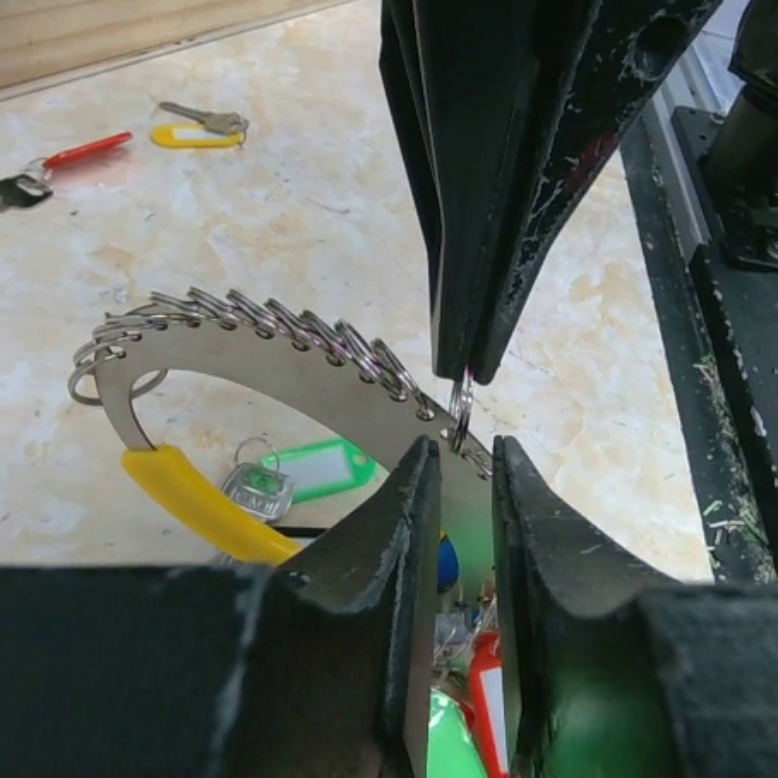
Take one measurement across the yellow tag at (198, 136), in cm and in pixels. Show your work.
Physical span ~ 5.1 cm
Edges: (151, 136), (244, 136)
Span in the image = 244 - 151 = 93 px
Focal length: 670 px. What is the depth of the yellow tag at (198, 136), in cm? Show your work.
Depth = focal length * physical span / span in the image = 670 * 5.1 / 93 = 36.7 cm
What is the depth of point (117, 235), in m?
0.320
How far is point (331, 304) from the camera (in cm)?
32.2
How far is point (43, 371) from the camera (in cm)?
26.2
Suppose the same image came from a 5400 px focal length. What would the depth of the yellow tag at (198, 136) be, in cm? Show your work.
Depth = focal length * physical span / span in the image = 5400 * 5.1 / 93 = 296.1 cm
